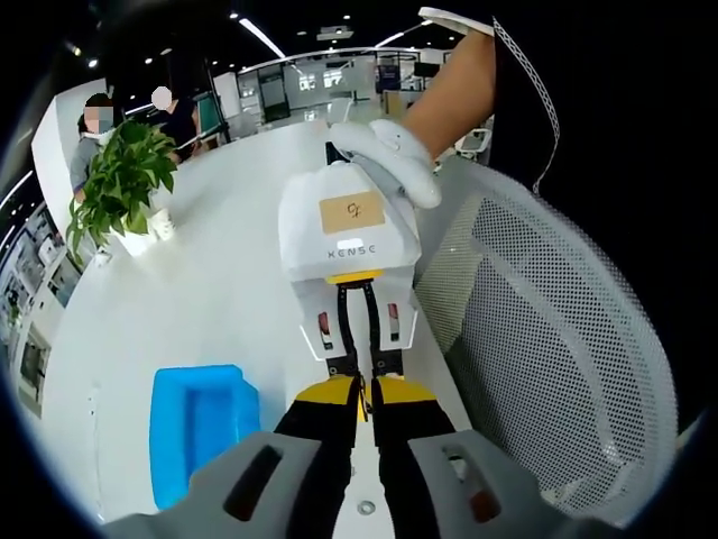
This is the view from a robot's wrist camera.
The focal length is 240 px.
[request] Guess how far the spot at pixel x=397, y=70 is from the lens. (in centimeters) Round it. Reply in plain English.
[reply] It's roughly 360 cm from the lens.
[request] Along the viewing direction, how far away is the spot at pixel x=432, y=309? (in centimeters) Round it. Reply in plain English.
[reply] Approximately 31 cm.
[request] From where this photo was taken, how far away is the spot at pixel x=246, y=151? (in centimeters) Round it. Reply in plain English.
[reply] I'd say 97 cm.
[request] I'd like the distance from the camera to the spot at pixel x=195, y=414. (in centimeters) Round it. Reply in plain English.
[reply] Its depth is about 18 cm.
[request] the spot at pixel x=385, y=255 or the spot at pixel x=343, y=78 nearer to camera
Reply in plain English.
[reply] The spot at pixel x=385, y=255, it seems.
[request] From the camera, how far is the spot at pixel x=532, y=215? (in centimeters) Round it. Reply in plain English.
[reply] Roughly 18 cm.
[request] Please compute the straight-line distance between the spot at pixel x=432, y=309 and the spot at pixel x=532, y=215. (in centimeters) Round it. Reply in plain English.
[reply] Somewhere around 18 cm.
